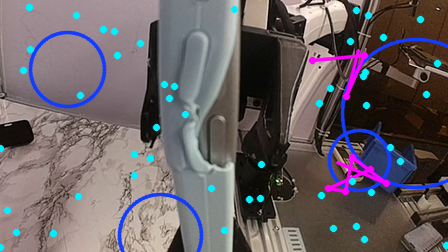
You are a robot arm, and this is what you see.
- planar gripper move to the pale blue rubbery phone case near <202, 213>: 2 mm left, then 43 mm up.
